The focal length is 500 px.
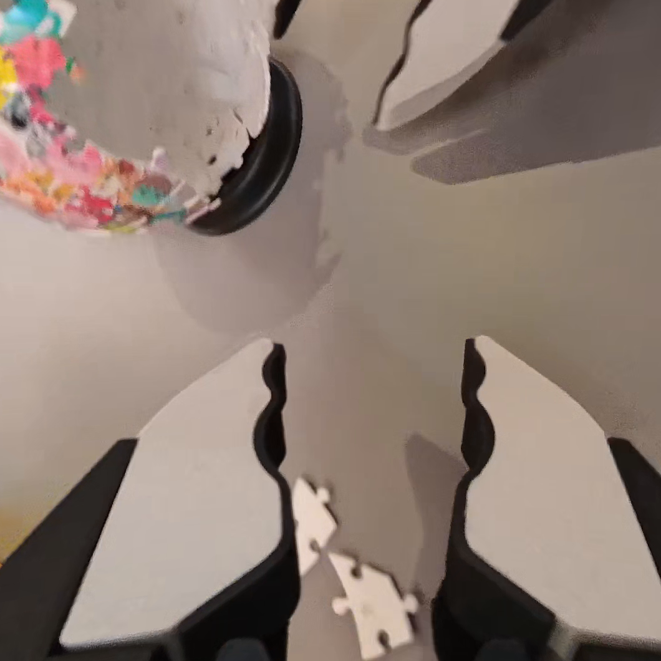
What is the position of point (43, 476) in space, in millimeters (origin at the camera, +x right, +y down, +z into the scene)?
(-171, 92, 316)

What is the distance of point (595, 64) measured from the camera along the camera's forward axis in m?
0.17

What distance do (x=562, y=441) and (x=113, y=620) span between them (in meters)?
0.07

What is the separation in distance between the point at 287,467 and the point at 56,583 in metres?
0.15

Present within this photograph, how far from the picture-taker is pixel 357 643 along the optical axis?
0.18m

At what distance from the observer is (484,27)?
14.5 centimetres

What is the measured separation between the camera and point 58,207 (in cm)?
19.3

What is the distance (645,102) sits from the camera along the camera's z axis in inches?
6.36

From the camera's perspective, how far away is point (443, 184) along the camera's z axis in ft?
0.65

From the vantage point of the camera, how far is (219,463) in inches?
3.40

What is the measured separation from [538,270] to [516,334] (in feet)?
0.08

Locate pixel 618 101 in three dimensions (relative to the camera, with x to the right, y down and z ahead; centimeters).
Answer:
(9.7, -7.5, 16.6)

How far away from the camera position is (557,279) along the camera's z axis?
167 mm

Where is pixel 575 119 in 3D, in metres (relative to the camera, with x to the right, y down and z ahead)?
(0.086, -0.071, 0.173)

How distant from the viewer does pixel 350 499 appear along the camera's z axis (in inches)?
7.75

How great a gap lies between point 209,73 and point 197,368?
130 mm
